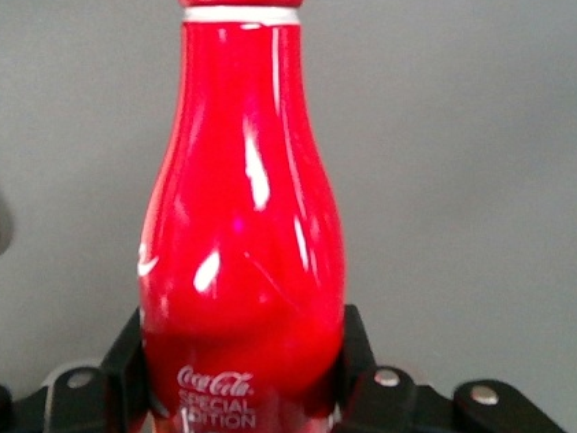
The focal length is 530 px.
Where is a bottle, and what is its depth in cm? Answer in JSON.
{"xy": [241, 251], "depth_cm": 11.0}
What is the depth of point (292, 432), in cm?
11.9
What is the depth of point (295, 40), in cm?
11.6
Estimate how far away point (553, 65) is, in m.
0.44
